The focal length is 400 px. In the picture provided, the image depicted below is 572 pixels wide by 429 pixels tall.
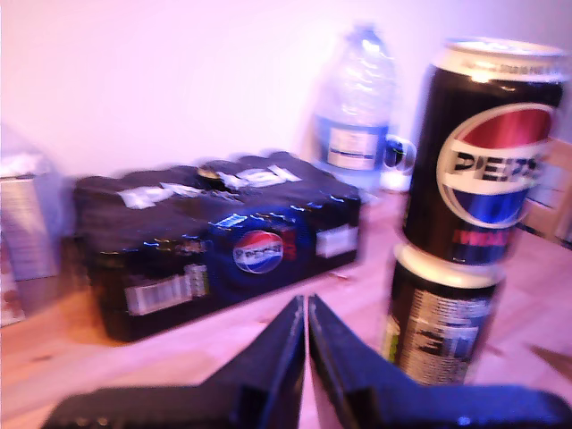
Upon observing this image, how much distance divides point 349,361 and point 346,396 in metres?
0.014

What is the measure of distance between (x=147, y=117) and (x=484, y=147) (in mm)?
578

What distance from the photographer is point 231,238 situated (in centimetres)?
49.6

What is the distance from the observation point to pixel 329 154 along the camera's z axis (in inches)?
31.46

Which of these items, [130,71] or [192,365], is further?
[130,71]

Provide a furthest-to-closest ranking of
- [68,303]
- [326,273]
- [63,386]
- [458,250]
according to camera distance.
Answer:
[326,273]
[68,303]
[63,386]
[458,250]

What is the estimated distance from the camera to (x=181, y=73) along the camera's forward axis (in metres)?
0.655

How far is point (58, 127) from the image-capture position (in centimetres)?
59.3

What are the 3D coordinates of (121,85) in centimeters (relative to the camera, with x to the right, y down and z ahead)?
(-25.8, -20.3, 61.4)

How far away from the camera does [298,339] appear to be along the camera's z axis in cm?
11.0

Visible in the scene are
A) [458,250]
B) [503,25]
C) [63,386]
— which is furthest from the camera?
[503,25]

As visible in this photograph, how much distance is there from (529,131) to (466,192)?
0.039 m

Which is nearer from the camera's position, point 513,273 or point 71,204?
point 71,204

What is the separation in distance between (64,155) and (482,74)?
1.990 ft

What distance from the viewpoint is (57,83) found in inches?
22.44

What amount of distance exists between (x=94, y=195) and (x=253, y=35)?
37.5cm

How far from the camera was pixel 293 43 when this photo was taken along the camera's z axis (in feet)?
2.426

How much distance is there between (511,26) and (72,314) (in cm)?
117.2

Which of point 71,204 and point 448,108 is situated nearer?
point 448,108

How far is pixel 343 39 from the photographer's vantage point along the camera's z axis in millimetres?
779

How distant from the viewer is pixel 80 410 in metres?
0.055

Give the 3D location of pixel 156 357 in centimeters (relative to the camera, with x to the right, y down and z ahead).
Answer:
(-15.1, 15.5, 45.3)

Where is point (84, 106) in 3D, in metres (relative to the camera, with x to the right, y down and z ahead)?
(-0.306, -0.166, 0.600)
